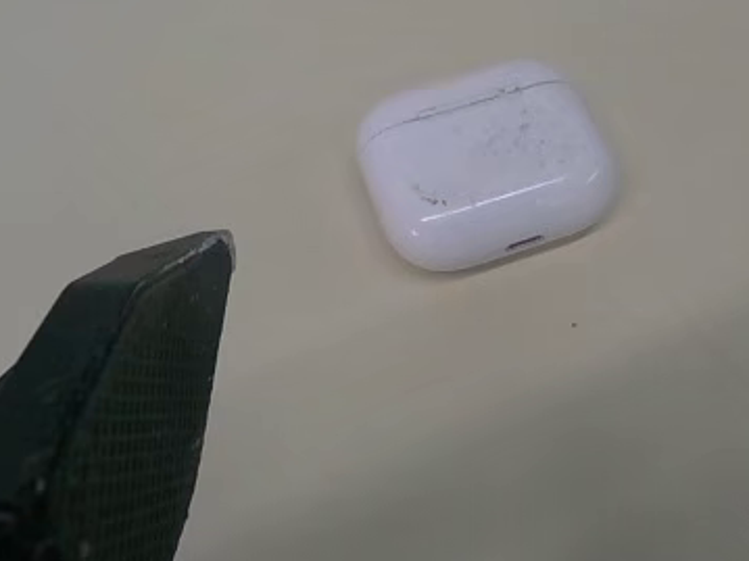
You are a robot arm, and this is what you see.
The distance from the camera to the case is 17.7 cm.
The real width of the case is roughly 5.2 cm.
